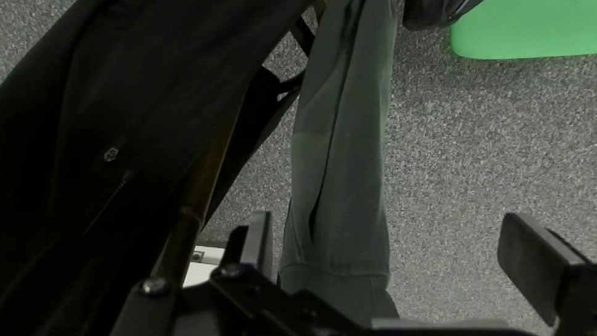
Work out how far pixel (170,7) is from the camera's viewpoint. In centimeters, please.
57.7 centimeters.
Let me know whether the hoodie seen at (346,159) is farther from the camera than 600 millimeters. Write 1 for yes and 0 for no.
0
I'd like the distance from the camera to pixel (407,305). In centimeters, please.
231.4 centimeters.
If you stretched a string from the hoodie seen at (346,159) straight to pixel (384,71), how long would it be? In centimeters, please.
20.5 centimeters.
